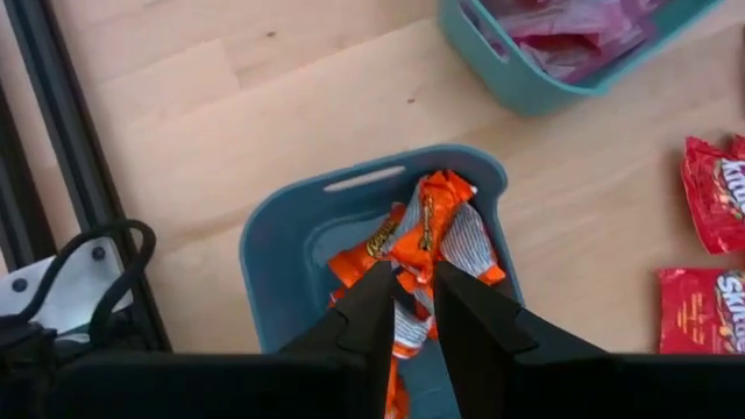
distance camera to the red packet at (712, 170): 26 cm
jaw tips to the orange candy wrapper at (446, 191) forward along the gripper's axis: 12 cm
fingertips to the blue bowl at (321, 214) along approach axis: 14 cm
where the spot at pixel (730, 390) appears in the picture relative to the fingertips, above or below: below
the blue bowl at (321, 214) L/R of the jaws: left
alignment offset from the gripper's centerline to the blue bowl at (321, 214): left by 5 cm, down by 3 cm
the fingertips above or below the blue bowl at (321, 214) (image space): below
